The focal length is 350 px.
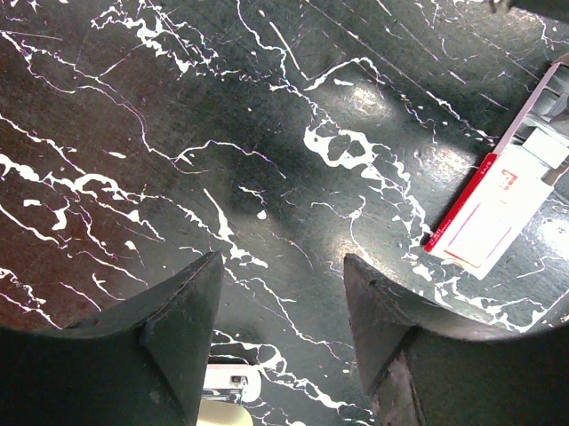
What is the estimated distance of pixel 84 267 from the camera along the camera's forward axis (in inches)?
9.26

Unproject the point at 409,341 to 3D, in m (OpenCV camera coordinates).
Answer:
(0.027, 0.027, 0.074)

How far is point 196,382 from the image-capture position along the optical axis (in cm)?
11.3

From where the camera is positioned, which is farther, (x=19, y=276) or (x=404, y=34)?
(x=19, y=276)

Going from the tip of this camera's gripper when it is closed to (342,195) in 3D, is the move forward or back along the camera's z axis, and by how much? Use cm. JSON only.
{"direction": "forward", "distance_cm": 6.3}

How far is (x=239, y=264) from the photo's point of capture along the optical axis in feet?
0.753

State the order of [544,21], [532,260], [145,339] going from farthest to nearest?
[532,260] → [544,21] → [145,339]

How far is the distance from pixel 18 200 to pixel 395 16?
0.253m

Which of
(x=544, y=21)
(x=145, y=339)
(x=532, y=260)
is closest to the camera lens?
(x=145, y=339)

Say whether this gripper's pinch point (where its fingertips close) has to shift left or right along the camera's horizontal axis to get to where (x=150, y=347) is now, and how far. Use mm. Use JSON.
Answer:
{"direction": "left", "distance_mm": 27}

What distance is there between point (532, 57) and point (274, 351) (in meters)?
0.240

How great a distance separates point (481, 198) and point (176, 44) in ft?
0.632

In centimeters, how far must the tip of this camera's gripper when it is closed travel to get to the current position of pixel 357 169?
8.7

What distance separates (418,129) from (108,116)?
0.181 meters

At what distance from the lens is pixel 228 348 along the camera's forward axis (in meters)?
0.251

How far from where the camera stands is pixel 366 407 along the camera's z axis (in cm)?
26.3

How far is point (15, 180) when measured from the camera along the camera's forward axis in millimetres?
218

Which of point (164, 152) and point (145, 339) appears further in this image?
point (164, 152)

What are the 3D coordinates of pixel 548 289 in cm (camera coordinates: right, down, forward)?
(17.3, 4.9, 22.6)

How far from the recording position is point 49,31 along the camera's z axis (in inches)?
7.50

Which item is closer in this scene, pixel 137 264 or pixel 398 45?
pixel 398 45

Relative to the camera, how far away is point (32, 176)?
0.711ft

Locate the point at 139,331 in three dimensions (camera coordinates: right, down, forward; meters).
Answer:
(-0.029, 0.023, 0.069)

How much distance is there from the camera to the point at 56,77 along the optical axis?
0.198 meters

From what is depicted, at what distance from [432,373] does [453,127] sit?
0.563 feet

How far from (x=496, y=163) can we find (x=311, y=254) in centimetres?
11.9

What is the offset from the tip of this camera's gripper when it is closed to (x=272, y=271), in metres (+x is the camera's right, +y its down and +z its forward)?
(-0.007, 0.017, 0.081)
